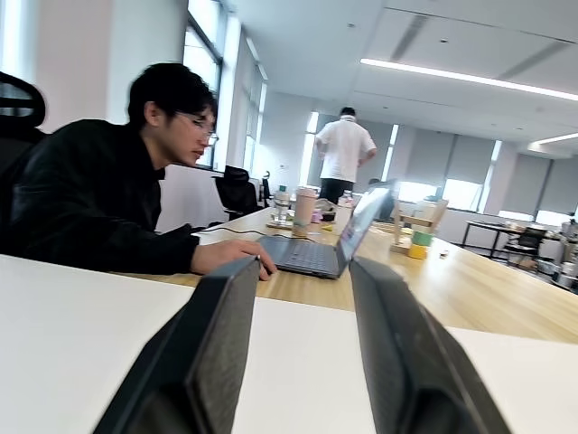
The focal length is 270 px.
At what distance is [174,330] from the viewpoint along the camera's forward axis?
6.1 cm

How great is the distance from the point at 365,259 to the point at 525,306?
26.20 inches

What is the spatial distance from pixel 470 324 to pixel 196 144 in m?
0.743

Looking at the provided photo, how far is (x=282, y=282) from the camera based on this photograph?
0.495 metres

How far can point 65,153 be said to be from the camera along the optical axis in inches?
19.52

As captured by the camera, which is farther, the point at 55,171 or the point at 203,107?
the point at 203,107

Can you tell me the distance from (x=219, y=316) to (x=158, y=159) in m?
0.802

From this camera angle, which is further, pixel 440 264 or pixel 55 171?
pixel 440 264

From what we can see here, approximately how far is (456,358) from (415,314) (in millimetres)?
12

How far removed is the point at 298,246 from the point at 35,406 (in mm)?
606

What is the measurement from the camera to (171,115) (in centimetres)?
69.8

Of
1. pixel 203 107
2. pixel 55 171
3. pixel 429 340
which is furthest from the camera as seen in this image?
pixel 203 107

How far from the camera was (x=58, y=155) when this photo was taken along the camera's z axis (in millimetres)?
486

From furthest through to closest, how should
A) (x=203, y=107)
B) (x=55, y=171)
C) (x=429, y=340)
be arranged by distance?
(x=203, y=107), (x=55, y=171), (x=429, y=340)

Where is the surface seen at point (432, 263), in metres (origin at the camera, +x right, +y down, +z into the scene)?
(0.419, 0.084, 0.835)

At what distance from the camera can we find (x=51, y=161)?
47.3cm

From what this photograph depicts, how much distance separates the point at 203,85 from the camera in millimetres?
722

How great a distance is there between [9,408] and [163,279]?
252 mm

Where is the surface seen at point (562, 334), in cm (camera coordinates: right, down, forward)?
(44.5, 16.4, 44.9)

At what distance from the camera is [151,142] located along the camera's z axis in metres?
0.719

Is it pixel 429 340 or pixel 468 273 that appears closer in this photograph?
pixel 429 340

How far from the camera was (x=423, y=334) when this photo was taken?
0.061 metres

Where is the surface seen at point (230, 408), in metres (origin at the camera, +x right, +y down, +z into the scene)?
(-0.016, 0.043, 0.069)
